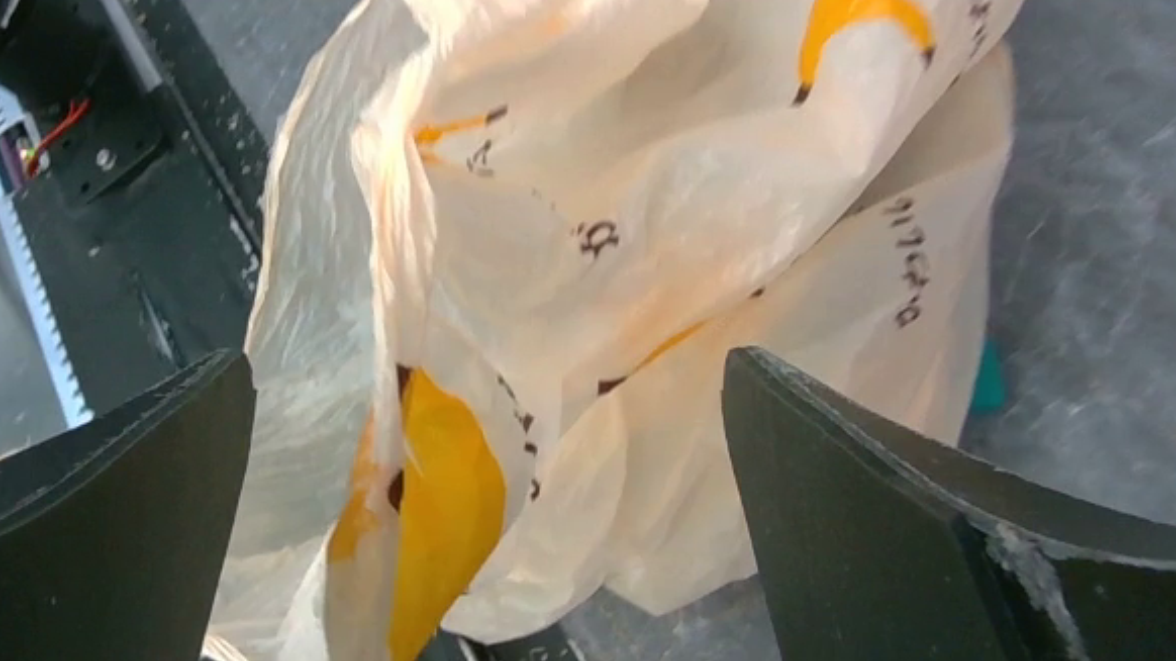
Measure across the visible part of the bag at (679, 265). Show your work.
Real size ~ 27.9 cm
Opposite edges: (267, 213), (985, 305)
Size in the image = sqrt((985 - 267)**2 + (305 - 213)**2) = 724 px
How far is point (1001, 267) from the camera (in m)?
0.323
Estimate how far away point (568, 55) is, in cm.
21.6
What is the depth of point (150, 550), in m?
0.105
